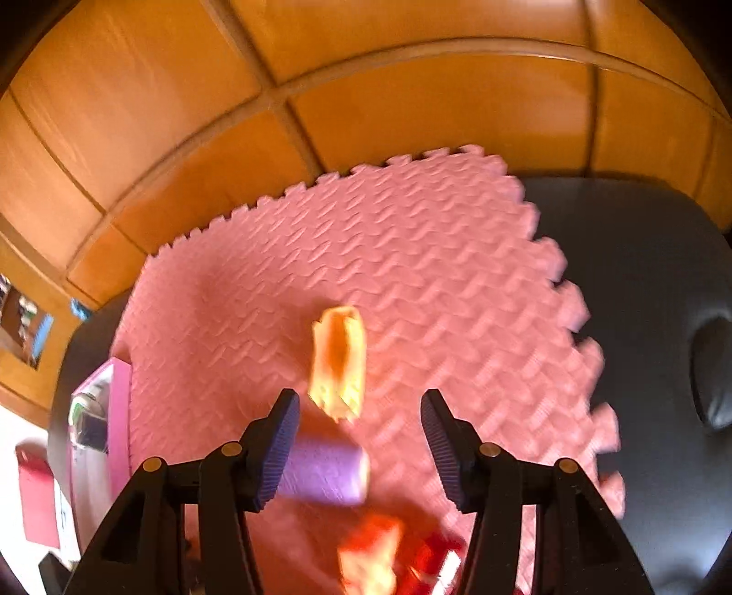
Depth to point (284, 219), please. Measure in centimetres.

Measured from the camera, point (284, 219) is 30.0cm away.

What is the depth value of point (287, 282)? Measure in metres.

Point (287, 282) appears at a camera distance of 0.248m.

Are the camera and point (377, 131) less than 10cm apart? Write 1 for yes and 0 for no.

0

